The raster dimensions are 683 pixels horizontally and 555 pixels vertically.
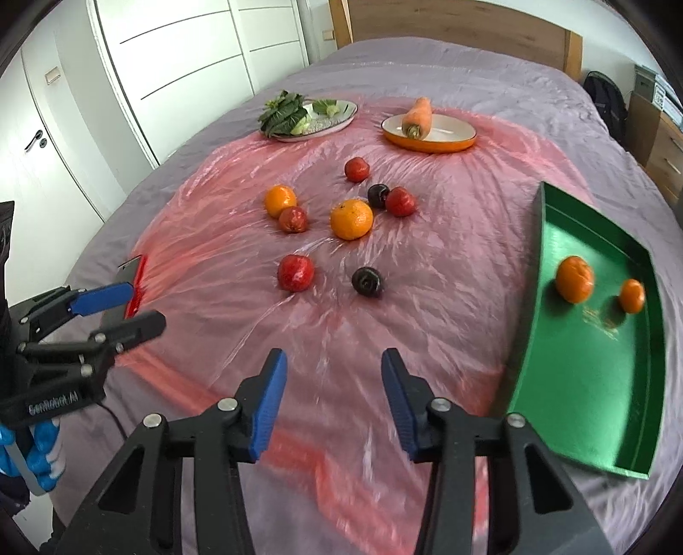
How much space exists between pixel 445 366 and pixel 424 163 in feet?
0.911

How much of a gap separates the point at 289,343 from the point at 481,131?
0.483 meters

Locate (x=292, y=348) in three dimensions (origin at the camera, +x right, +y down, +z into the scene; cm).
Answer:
(-3.2, 5.0, 20.5)

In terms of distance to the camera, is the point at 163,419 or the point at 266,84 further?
the point at 266,84

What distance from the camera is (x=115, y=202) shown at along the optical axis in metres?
1.102

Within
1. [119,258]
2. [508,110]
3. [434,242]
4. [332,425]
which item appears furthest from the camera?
[508,110]

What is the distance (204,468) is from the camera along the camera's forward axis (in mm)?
47

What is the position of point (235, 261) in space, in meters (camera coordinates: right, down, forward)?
(-0.106, -0.027, 0.271)

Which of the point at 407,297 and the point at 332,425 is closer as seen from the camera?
the point at 332,425

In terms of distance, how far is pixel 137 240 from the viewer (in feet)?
1.154

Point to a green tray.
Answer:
(589, 384)

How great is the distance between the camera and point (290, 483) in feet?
0.475

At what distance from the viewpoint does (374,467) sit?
0.145m

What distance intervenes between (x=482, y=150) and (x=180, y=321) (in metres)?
0.482

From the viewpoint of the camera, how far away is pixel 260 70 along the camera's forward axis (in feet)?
3.503

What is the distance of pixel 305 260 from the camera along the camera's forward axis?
238 mm

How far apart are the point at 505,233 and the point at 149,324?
1.057 ft

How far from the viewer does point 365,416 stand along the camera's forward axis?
0.544ft
